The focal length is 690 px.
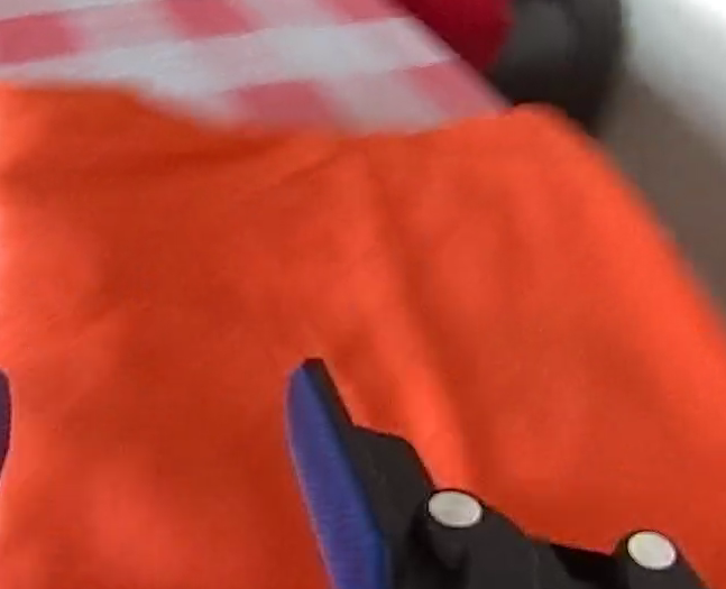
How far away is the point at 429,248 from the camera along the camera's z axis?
10.28 inches

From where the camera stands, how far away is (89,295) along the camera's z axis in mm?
202

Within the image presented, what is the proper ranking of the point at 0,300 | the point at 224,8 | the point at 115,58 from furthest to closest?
the point at 224,8, the point at 115,58, the point at 0,300

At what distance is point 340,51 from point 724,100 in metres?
0.763

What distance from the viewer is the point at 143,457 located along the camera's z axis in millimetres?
185

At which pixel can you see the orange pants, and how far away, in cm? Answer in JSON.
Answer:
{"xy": [249, 275], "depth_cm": 23.0}

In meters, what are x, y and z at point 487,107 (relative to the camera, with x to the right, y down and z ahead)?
(0.079, -0.109, 0.407)

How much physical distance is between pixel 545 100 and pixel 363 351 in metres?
0.822

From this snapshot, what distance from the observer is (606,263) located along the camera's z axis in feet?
0.913

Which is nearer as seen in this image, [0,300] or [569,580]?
[569,580]

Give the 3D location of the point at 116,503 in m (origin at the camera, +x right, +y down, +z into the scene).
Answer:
(-0.064, 0.059, 0.176)

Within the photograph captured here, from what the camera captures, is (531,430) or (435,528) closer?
(435,528)

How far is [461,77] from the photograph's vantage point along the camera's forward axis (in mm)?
425

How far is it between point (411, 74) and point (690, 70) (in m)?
0.745

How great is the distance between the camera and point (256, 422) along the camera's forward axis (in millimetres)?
204

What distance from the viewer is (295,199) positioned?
252 mm

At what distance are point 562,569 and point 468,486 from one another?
12.8 cm

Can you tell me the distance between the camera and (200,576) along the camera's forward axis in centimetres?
17.2
